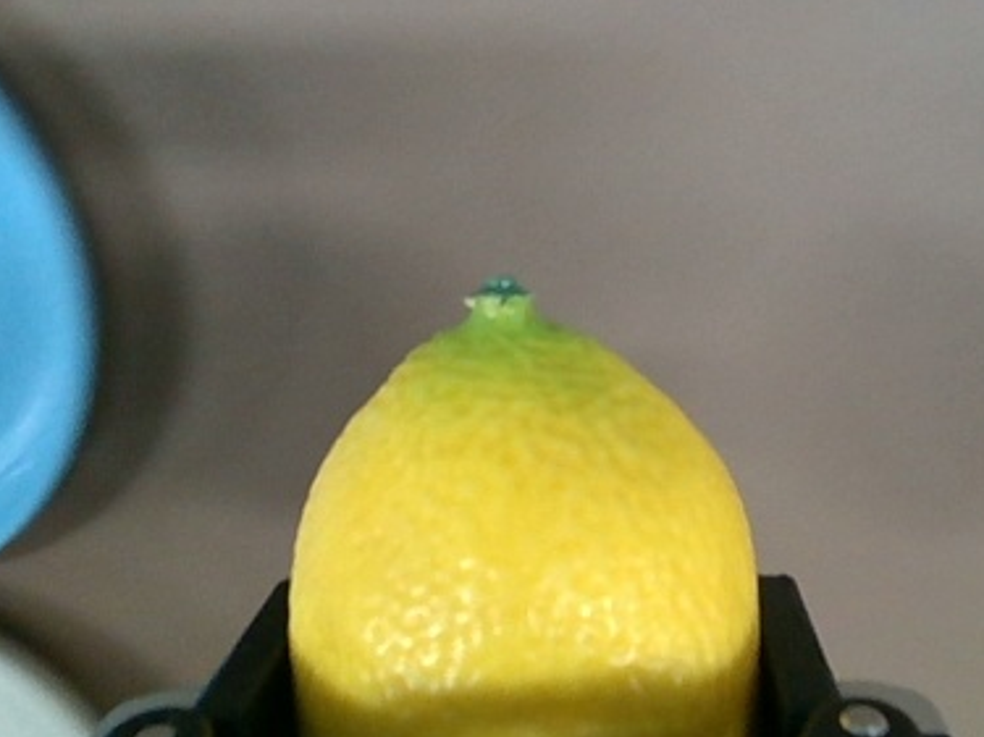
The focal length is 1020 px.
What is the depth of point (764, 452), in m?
0.290
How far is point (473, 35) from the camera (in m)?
0.258
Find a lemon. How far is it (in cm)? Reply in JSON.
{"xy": [526, 573], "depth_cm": 11.0}
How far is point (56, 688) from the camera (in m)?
0.330
